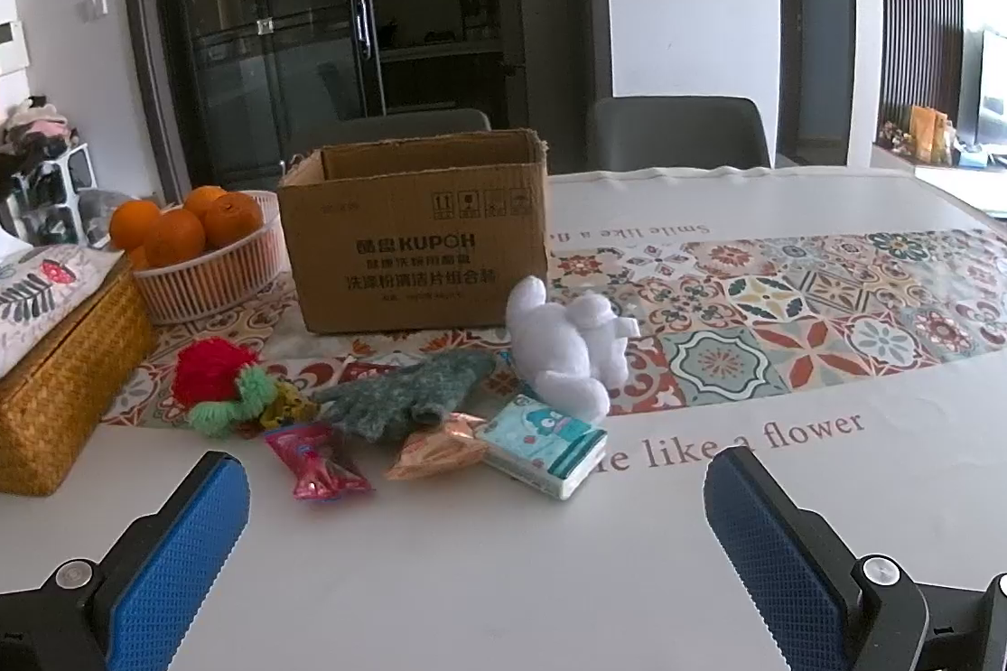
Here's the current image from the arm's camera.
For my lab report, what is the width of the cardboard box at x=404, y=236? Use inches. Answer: 8.9
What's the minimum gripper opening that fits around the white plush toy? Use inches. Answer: 3.6
